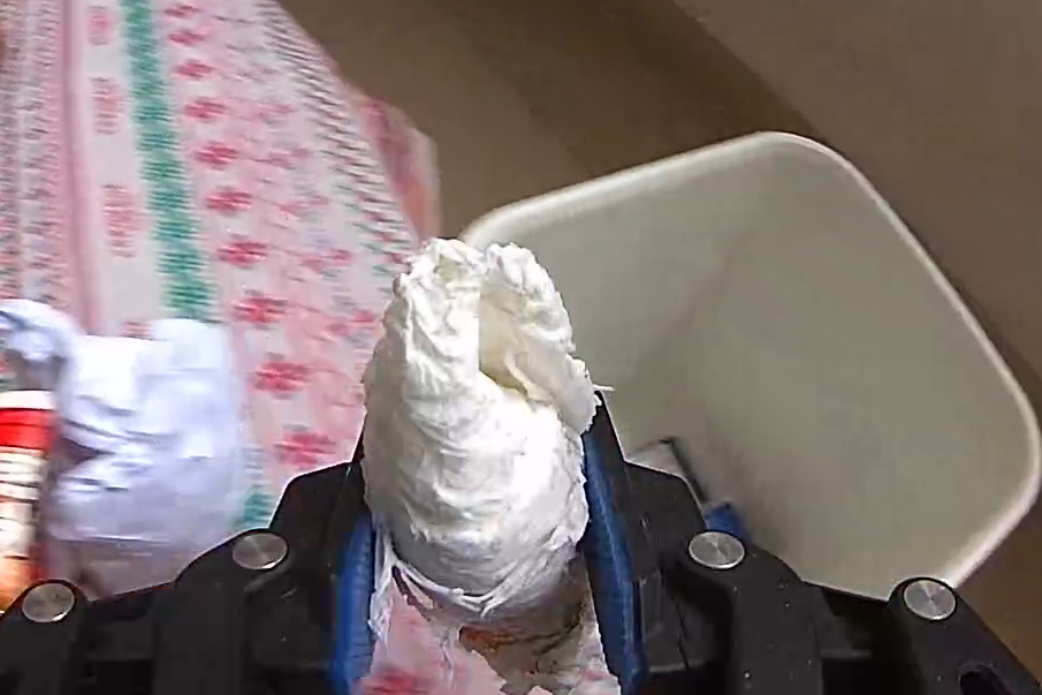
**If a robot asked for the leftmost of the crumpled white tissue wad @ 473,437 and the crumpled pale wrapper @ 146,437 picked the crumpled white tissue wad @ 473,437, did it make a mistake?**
yes

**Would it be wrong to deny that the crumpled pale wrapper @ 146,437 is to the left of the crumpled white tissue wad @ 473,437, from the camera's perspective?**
yes

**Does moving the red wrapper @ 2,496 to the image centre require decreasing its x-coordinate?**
no

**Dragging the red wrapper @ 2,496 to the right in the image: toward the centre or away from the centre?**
toward the centre

